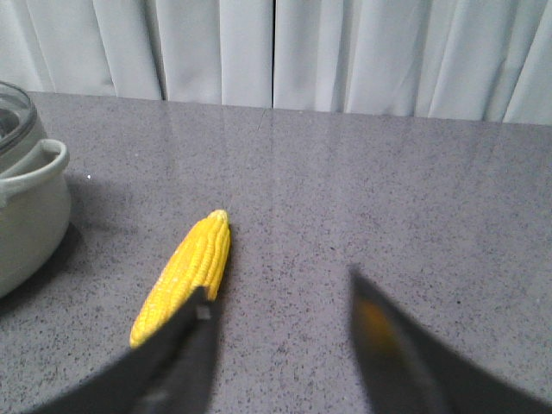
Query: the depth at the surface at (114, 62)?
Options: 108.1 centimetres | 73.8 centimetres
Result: 73.8 centimetres
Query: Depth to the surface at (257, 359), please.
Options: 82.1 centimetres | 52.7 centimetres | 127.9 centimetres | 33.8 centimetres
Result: 33.8 centimetres
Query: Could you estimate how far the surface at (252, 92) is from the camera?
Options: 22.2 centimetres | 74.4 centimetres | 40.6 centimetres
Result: 74.4 centimetres
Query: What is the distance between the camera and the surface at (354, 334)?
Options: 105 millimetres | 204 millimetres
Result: 105 millimetres
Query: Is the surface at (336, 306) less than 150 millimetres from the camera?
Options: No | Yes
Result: No
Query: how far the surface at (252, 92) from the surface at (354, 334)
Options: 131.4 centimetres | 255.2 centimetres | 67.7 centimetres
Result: 67.7 centimetres
